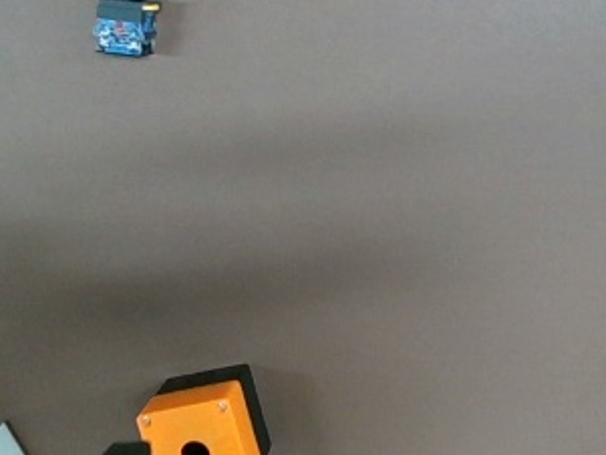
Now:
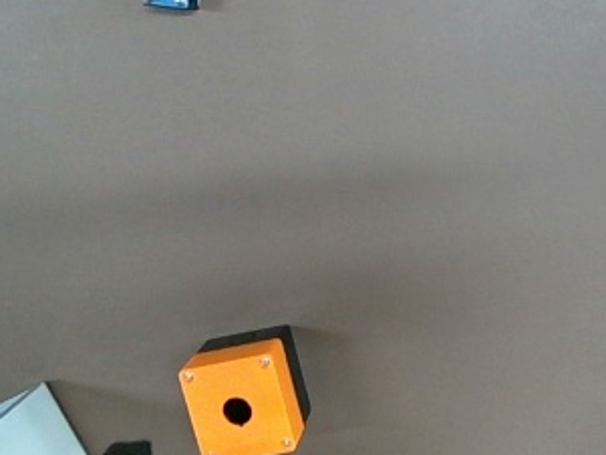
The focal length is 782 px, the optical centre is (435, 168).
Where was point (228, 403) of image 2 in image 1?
[186, 447]
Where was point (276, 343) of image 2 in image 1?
[234, 385]
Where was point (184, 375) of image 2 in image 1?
[141, 419]
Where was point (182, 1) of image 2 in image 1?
[135, 47]
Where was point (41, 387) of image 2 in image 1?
[1, 426]
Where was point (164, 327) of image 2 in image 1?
[123, 367]
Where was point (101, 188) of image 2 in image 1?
[58, 230]
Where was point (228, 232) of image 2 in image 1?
[186, 273]
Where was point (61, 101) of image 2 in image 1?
[15, 144]
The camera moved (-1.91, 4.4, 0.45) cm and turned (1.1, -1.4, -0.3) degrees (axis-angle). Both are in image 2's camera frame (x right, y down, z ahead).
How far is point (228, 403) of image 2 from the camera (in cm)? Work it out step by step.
Match in image 1: (186, 447)
Lens distortion: small
Corrected for the turn = (186, 447) rotated by (-1.1, 1.4, 0.3) degrees = (204, 461)
Parallax in y = 461 − 403 = 58 px
Pixels from centre = 461 − 168 = 293 px
Depth = (focal length × move down − pixels from centre × move ahead) / parallax = (782 × 4.4 − 293 × 0.45) / 58 = (3440.8 − 131.85) / 58 = 3308.95 / 58 = 57.1 cm
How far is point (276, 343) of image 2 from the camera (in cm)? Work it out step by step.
Match in image 1: (234, 385)
Lens distortion: small
Corrected for the turn = (234, 385) rotated by (-1.1, 1.4, 0.3) degrees = (252, 399)
Parallax in y = 399 − 343 = 56 px
Pixels from centre = 399 − 168 = 231 px
Depth = (focal length × move down − pixels from centre × move ahead) / parallax = (782 × 4.4 − 231 × 0.45) / 56 = (3440.8 − 103.95) / 56 = 3336.85 / 56 = 59.6 cm
